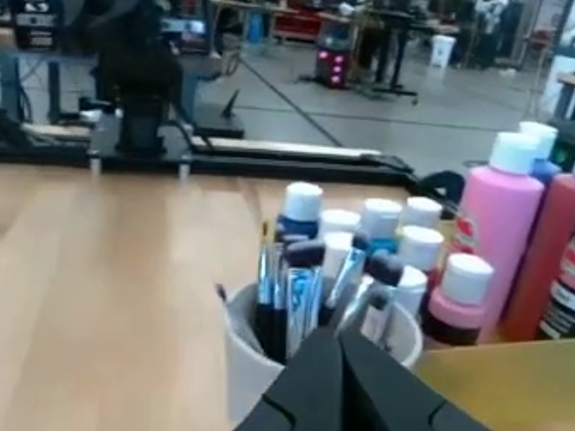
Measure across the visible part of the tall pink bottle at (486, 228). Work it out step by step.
Physical span ≈ 4.9 cm
Edges: (456, 219), (526, 242)
Span in pixels = √((526 − 456)² + (242 − 219)²) = 74 px
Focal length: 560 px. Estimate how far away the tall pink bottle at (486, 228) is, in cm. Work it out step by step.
Depth = focal length × physical span ÷ span in pixels = 560 × 4.9 ÷ 74 = 37.1 cm
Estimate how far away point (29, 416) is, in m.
0.309
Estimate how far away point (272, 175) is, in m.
0.751
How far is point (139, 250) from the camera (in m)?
0.511
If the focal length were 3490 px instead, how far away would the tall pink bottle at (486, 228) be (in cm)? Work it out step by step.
Depth = focal length × physical span ÷ span in pixels = 3490 × 4.9 ÷ 74 = 231.1 cm
